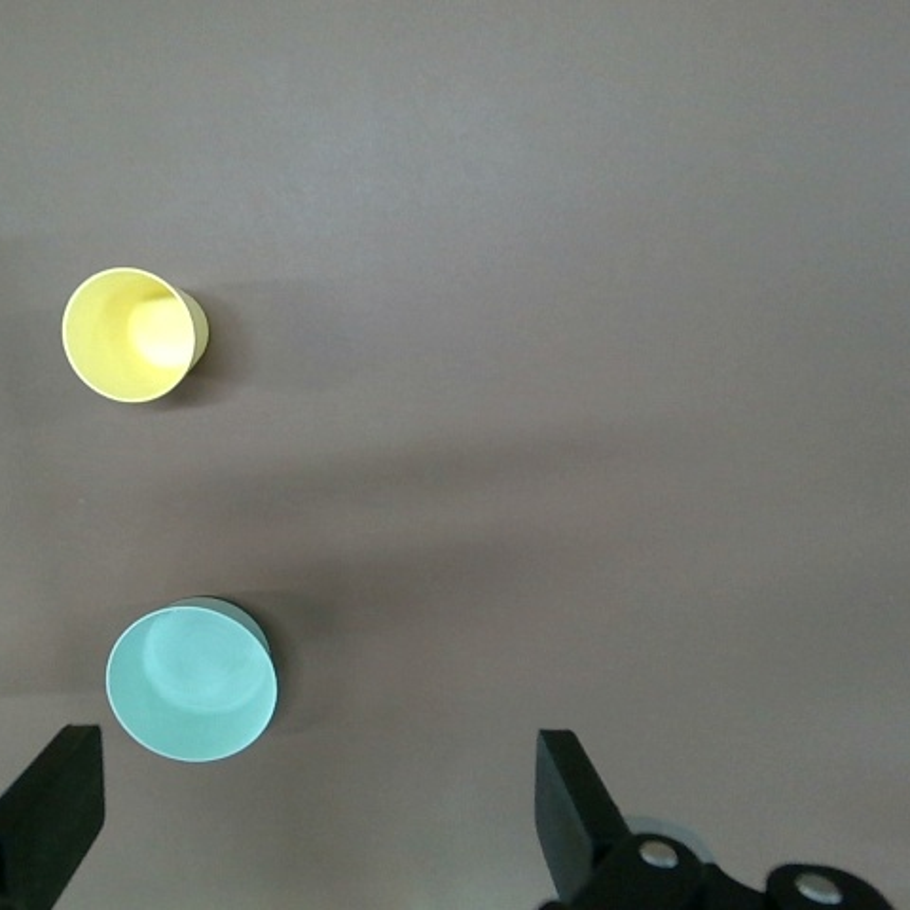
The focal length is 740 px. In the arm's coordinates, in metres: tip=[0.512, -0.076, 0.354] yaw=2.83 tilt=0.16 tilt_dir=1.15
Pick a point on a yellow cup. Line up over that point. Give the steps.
Yellow cup: pixel (133, 332)
Where the gripper would land: (364, 424)
Error right in the picture: about -0.149 m
Error up in the picture: about 0.068 m
Picture right, in the arm's axes = (cos(yaw), sin(yaw)) = (cos(2.83), sin(2.83)) = (-0.952, 0.307)
Picture up, in the arm's axes = (-sin(yaw), cos(yaw)) = (-0.307, -0.952)
Move = error right * picture right + error up * picture up = -0.149 * (-0.952, 0.307) + 0.068 * (-0.307, -0.952) = (0.121, -0.110) m
Target = tip + move = (0.512, -0.076) + (0.121, -0.110) = (0.633, -0.186) m
Distance to move = sqrt(0.121^2 + (-0.110)^2) = 0.164 m
Lined up to begin with (within 0.02 m)? 0.164 >= 0.02, so no
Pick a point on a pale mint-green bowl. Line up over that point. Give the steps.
Pale mint-green bowl: pixel (194, 687)
Where the gripper would land: (364, 424)
Error right in the picture: about -0.135 m
Error up in the picture: about -0.202 m
Picture right, in the arm's axes = (cos(yaw), sin(yaw)) = (cos(2.83), sin(2.83)) = (-0.952, 0.307)
Picture up, in the arm's axes = (-sin(yaw), cos(yaw)) = (-0.307, -0.952)
Move = error right * picture right + error up * picture up = -0.135 * (-0.952, 0.307) + (-0.202) * (-0.307, -0.952) = (0.191, 0.151) m
Target = tip + move = (0.512, -0.076) + (0.191, 0.151) = (0.703, 0.075) m
Distance to move = sqrt(0.191^2 + 0.151^2) = 0.243 m
Lined up to begin with (within 0.02 m)? 0.243 >= 0.02, so no
